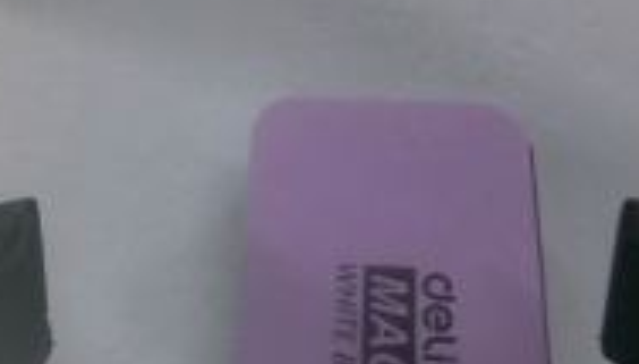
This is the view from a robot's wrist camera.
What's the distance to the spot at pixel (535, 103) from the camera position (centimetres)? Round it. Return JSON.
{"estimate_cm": 17}
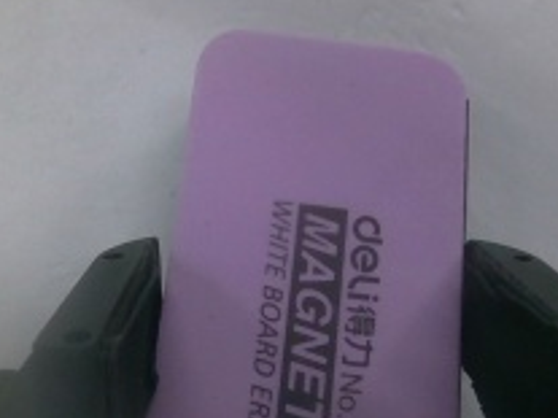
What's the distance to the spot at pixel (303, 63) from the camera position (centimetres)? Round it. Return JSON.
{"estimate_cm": 9}
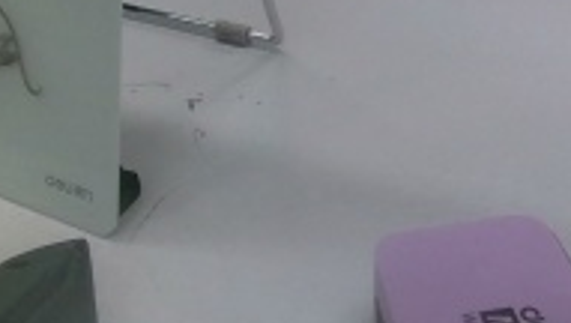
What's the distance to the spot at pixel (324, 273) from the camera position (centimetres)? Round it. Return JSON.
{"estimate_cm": 21}
